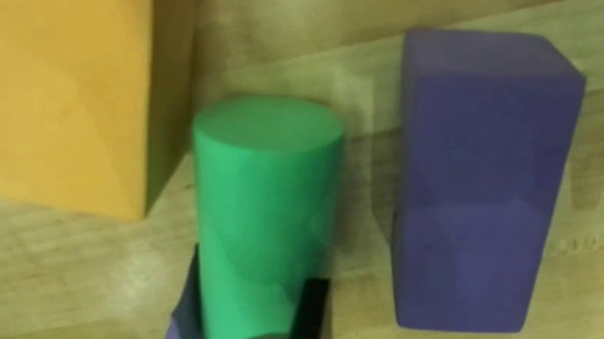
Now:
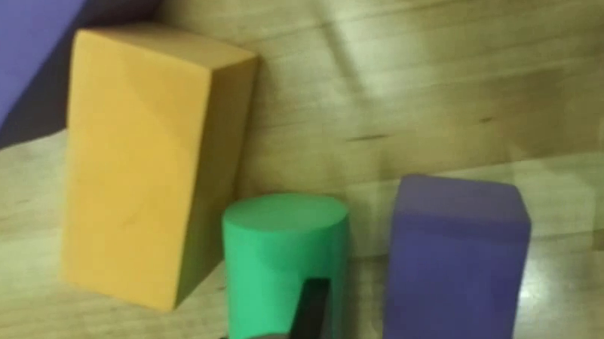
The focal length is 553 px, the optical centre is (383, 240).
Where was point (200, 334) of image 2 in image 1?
[170, 241]
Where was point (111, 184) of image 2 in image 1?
[32, 61]
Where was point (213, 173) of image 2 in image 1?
[169, 39]
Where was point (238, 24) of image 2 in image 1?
out of view
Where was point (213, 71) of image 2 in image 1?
out of view
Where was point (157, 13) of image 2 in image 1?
out of view
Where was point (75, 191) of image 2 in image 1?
out of view
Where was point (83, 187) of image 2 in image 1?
out of view
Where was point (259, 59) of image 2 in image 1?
out of view
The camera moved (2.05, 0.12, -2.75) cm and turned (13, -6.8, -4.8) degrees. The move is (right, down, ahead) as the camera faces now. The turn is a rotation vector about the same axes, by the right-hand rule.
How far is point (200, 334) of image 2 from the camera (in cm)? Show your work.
In image 1: (170, 241)
Lens distortion: small
With the camera's turn undone = (170, 241) rotated by (-13, 6.8, 4.8) degrees = (234, 351)
Parallax in x = 234 - 200 = 34 px
Pixels from centre = 234 - 383 = -149 px
Depth = (focal length * move right - pixels from centre * move ahead) / parallax = (553 * 2.05 - (-149) * (-2.75)) / 34 = (1133.65 - 409.75) / 34 = 723.9 / 34 = 21.3 cm
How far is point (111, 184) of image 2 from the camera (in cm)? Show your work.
In image 1: (32, 61)
Lens distortion: small
With the camera's turn undone = (32, 61) rotated by (-13, 6.8, 4.8) degrees = (141, 176)
Parallax in x = 141 - 111 = 30 px
Pixels from centre = 141 - 383 = -242 px
Depth = (focal length * move right - pixels from centre * move ahead) / parallax = (553 * 2.05 - (-242) * (-2.75)) / 30 = (1133.65 - 665.5) / 30 = 468.15 / 30 = 15.6 cm
